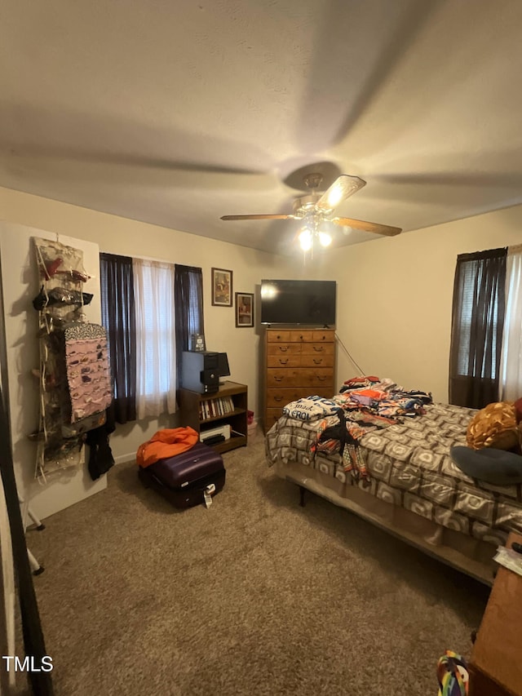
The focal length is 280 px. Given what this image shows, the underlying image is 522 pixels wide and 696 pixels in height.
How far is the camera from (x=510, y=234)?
266 cm

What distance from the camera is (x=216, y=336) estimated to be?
371cm

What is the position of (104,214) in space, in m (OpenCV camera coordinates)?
(-1.51, -1.29, 2.74)

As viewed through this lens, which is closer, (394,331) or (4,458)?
(4,458)

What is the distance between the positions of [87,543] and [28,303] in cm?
169

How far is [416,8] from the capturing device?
965mm

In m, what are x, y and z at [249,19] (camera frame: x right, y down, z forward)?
(-0.04, -1.17, 1.01)

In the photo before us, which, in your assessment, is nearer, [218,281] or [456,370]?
[456,370]

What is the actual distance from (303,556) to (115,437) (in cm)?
216

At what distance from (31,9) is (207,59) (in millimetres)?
602

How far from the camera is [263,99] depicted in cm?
137

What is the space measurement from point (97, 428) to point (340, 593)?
2085 mm

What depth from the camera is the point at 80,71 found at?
1.22 meters

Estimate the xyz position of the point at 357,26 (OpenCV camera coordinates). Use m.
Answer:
(0.35, -1.16, 1.03)

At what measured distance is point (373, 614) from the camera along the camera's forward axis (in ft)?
4.72

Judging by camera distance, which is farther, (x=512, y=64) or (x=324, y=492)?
(x=324, y=492)

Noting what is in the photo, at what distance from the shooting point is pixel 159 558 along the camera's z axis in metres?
1.77

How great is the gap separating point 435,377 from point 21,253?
3999mm

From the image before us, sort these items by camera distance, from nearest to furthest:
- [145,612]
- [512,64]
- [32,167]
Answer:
[512,64]
[145,612]
[32,167]

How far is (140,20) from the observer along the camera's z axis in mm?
1022

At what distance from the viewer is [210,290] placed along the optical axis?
3.59 meters

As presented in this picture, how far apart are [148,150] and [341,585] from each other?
281cm

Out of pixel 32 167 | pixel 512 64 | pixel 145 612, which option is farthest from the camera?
pixel 32 167
